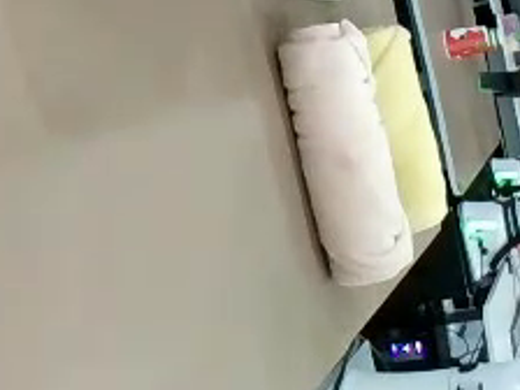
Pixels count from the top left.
need width of the pink towel
Answer in centimetres. Say it as you would aloud.
seven centimetres

What's the overall length of the pink towel (centimetres)? Say it as you would aloud.
twenty-one centimetres

What's the camera depth reading for the pink towel (centimetres)? Say it as you would aloud.
sixty-seven centimetres

